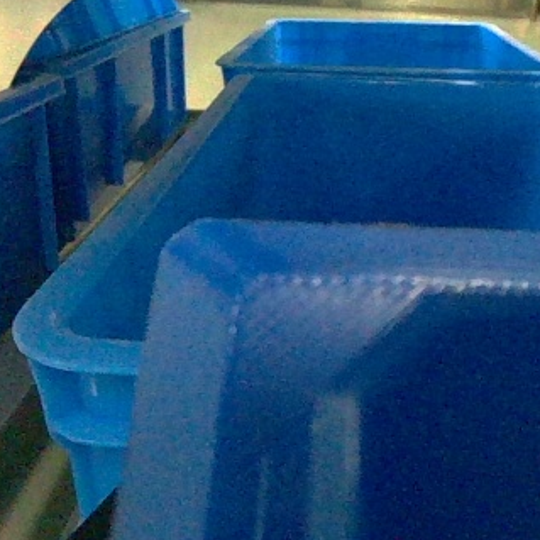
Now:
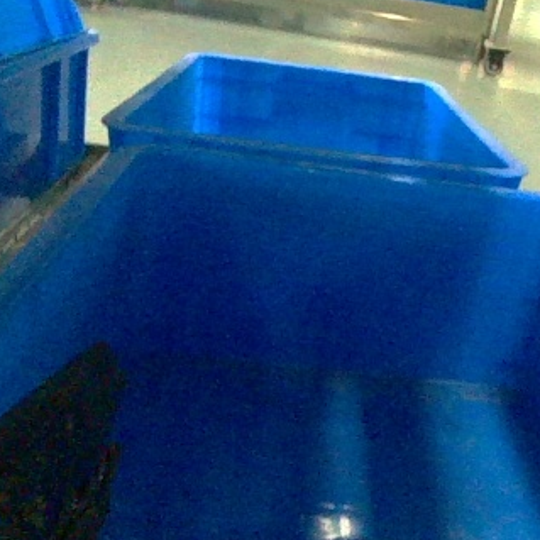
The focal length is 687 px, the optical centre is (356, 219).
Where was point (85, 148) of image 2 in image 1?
[187, 113]
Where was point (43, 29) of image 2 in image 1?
[149, 8]
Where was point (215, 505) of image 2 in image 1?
hidden
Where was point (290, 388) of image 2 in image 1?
hidden
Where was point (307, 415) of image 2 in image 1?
hidden
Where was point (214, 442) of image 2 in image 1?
hidden
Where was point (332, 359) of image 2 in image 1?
hidden
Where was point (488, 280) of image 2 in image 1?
out of view
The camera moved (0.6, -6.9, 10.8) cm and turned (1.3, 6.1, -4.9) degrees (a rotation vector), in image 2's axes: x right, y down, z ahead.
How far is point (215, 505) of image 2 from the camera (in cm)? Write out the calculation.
Match in image 1: hidden, so can't triangulate
Depth ≈ 38.3 cm
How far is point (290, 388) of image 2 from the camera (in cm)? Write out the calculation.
Match in image 1: hidden, so can't triangulate
Depth ≈ 48.4 cm
